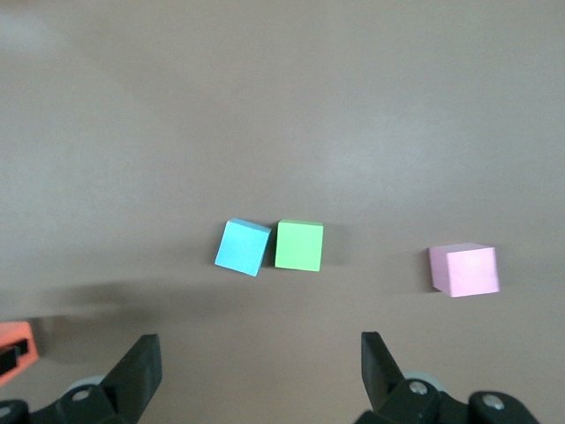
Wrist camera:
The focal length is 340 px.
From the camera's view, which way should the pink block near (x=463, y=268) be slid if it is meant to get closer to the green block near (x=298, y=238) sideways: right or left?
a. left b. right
a. left
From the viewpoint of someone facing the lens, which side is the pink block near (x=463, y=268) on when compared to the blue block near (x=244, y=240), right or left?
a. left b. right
a. left
